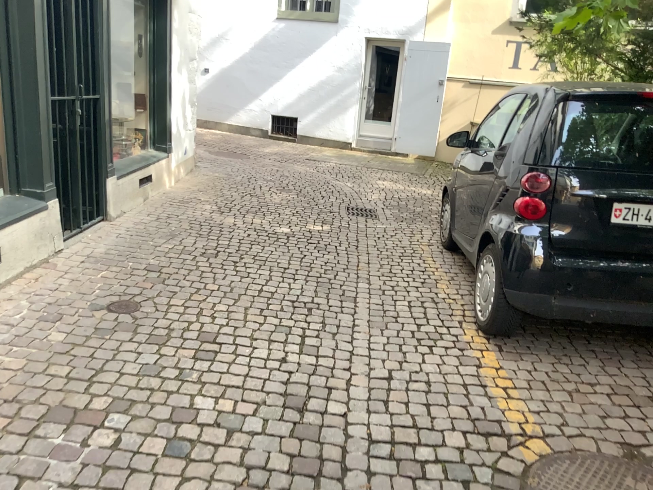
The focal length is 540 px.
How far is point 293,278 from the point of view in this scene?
4059 millimetres

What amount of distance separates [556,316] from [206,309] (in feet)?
6.65

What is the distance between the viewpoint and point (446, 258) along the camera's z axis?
486cm

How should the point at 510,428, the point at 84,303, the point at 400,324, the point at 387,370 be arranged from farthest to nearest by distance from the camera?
the point at 400,324 > the point at 84,303 > the point at 387,370 > the point at 510,428

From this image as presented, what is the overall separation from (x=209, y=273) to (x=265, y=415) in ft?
5.77

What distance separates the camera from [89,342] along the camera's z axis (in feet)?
8.99

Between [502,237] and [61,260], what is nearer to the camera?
[502,237]

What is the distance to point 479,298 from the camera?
341 cm

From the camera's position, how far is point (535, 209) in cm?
292

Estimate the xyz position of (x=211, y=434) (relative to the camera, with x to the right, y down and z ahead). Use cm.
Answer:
(-44, 76, 218)

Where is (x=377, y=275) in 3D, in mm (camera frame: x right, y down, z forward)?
(450, 242, 4324)

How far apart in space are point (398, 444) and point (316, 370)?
66cm

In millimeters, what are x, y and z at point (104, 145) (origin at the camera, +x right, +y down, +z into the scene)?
(-1884, -868, 4707)

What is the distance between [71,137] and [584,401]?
384cm

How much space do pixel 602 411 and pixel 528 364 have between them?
470 millimetres

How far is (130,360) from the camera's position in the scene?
2.63m

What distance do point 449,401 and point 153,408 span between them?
53.6 inches

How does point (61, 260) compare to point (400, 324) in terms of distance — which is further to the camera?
point (61, 260)

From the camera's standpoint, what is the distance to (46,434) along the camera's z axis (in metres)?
2.05

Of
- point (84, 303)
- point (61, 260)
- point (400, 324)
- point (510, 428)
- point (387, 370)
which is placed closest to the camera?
point (510, 428)

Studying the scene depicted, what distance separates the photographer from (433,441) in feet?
7.47

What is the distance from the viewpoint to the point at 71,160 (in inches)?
163

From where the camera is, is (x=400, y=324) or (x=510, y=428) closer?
(x=510, y=428)
